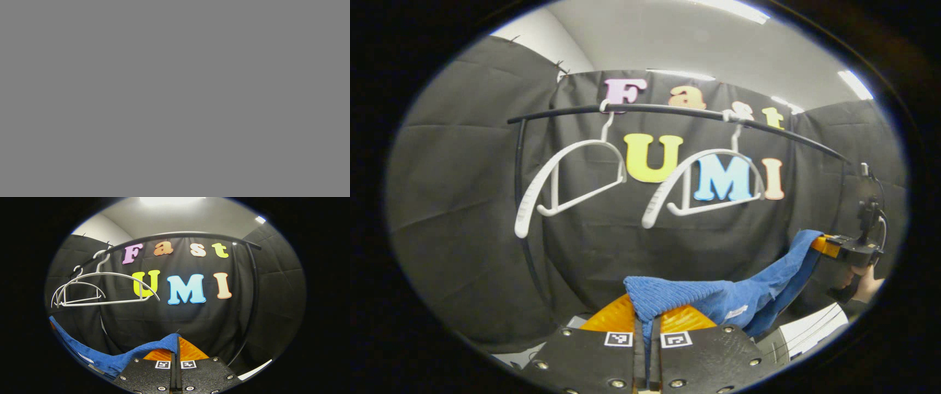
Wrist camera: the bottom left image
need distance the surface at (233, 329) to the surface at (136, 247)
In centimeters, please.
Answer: Approximately 163.7 cm.
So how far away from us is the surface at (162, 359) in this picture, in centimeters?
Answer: Approximately 7.9 cm.
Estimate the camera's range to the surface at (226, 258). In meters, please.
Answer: Approximately 0.787 m.
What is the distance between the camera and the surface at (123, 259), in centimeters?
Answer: Approximately 87.6 cm.
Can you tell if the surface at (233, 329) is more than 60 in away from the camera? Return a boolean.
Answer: False
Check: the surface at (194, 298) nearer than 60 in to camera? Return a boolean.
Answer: True
